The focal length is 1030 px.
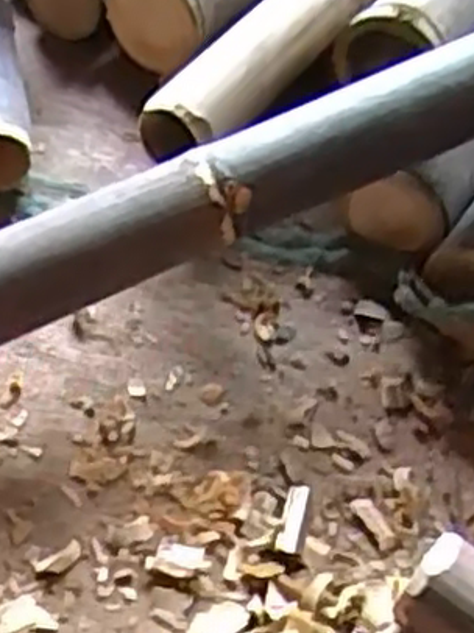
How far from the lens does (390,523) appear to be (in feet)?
1.945

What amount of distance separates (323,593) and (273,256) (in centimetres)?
23.3

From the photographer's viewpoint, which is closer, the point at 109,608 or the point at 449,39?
the point at 109,608

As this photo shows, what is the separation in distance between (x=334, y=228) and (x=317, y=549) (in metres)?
0.243

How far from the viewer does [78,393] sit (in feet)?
2.034

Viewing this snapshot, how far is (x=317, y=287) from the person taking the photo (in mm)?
689

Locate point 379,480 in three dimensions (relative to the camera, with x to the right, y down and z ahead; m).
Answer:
(0.082, 0.095, 0.607)

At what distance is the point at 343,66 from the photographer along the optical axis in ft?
2.225

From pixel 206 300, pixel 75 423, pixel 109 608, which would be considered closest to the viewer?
pixel 109 608

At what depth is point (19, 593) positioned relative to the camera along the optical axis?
0.545 m

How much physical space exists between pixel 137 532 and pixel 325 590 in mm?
106

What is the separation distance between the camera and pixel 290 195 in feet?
1.948

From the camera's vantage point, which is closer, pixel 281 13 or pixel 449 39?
pixel 449 39

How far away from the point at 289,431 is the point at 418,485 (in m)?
0.080

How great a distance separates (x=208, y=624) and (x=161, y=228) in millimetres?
212

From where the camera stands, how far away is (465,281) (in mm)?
644

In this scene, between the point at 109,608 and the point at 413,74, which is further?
the point at 413,74

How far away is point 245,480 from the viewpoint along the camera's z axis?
0.591 meters

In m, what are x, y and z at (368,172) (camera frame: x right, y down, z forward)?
(0.076, -0.084, 0.603)

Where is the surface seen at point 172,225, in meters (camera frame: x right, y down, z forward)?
(-0.036, -0.051, 0.569)

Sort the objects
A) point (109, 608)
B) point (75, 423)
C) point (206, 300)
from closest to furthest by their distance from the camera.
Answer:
1. point (109, 608)
2. point (75, 423)
3. point (206, 300)

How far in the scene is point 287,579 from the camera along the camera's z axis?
1.848 feet

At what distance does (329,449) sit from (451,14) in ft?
0.985
